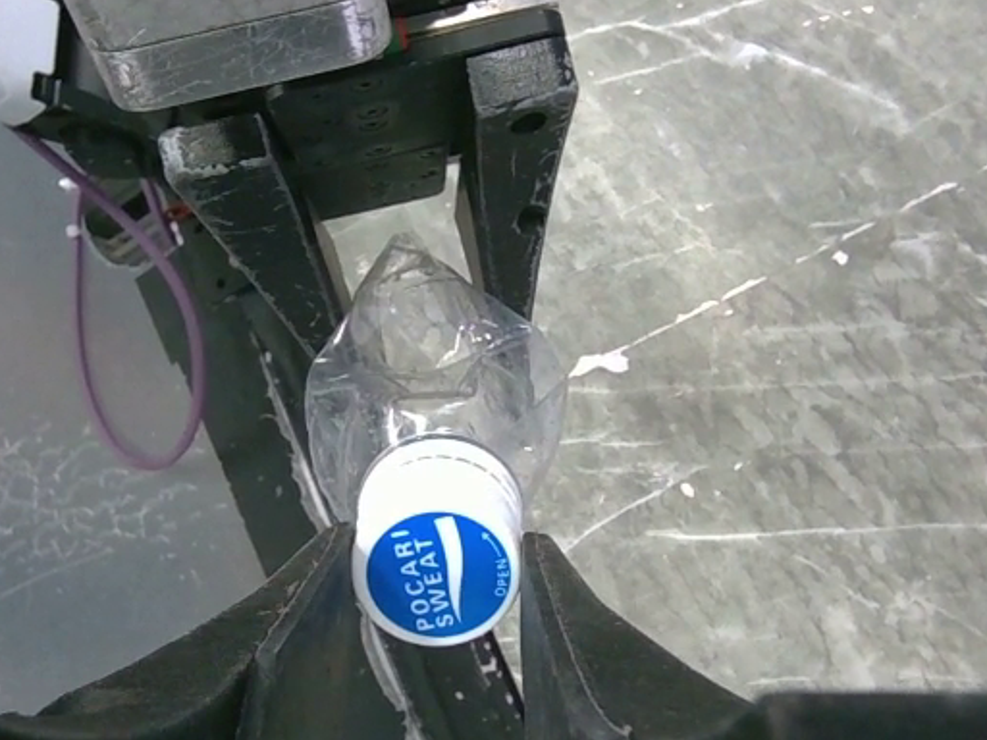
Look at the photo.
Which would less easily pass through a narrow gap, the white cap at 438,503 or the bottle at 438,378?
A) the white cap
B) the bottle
B
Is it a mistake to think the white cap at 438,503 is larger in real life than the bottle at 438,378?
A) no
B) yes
B
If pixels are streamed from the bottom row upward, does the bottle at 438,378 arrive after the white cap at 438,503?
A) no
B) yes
B
